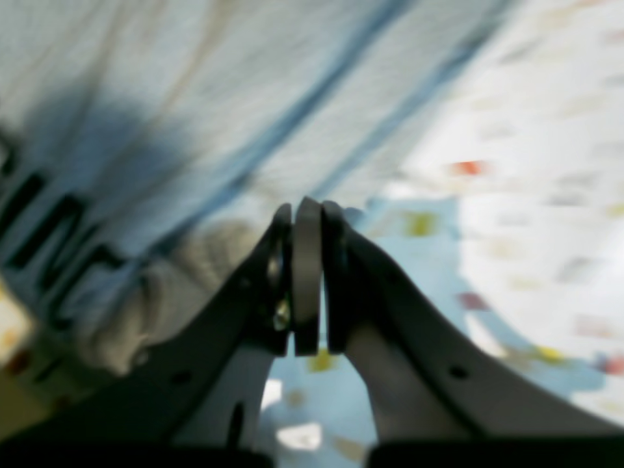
How far is the spot at (x=364, y=49) away from the spot at (x=32, y=55)?
(A) 280 mm
(B) 423 mm
(C) 185 mm
(D) 123 mm
Answer: C
How far is the spot at (x=59, y=142) away from the spot at (x=312, y=389)?
(A) 117 mm
(B) 429 mm
(C) 180 mm
(D) 278 mm
Answer: C
How far is the spot at (x=128, y=26) away from the spot at (x=112, y=314)?
(A) 276 mm
(B) 499 mm
(C) 85 mm
(D) 153 mm
Answer: D
Is the spot at (x=32, y=55) set back farther from the camera than the spot at (x=499, y=281)?
(A) No
(B) Yes
Answer: B
Where along the depth axis is the spot at (x=59, y=142), counting from the camera?
(A) 819 mm
(B) 91 mm
(C) 190 mm
(D) 394 mm
Answer: C
